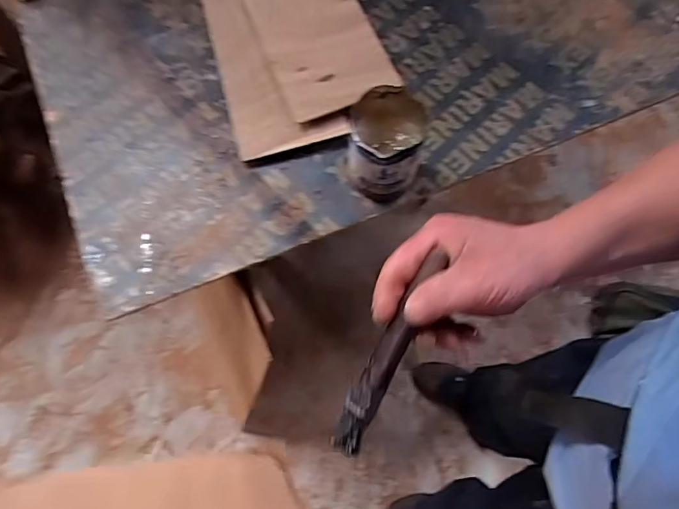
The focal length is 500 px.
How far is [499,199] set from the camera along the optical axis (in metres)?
1.423

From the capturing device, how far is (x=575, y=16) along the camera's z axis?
2.334 feet

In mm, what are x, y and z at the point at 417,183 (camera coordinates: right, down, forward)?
(96, -88, 627)

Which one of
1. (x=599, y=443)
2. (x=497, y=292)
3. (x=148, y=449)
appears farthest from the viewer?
(x=148, y=449)

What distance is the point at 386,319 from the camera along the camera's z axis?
0.323 meters

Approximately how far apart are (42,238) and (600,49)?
140.6 centimetres

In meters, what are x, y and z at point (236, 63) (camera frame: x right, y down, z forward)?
(-0.135, -0.251, 0.662)

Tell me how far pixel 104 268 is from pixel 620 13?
766 millimetres

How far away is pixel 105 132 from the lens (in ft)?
2.128

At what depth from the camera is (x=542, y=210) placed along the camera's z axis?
4.796ft

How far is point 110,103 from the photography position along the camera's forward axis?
66.0 cm

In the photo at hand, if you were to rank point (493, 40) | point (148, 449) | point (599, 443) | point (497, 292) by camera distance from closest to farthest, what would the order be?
point (497, 292)
point (599, 443)
point (493, 40)
point (148, 449)

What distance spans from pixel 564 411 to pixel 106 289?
1.593ft

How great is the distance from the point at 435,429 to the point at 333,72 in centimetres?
93.2

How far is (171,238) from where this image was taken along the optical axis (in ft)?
1.980

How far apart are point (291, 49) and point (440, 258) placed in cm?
45.1

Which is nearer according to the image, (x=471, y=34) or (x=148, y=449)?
(x=471, y=34)

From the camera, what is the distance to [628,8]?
710mm

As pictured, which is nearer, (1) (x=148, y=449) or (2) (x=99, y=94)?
(2) (x=99, y=94)

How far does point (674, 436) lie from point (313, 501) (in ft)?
3.437

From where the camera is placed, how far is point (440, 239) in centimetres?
32.1

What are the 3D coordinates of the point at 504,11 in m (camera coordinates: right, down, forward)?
(0.233, -0.344, 0.717)
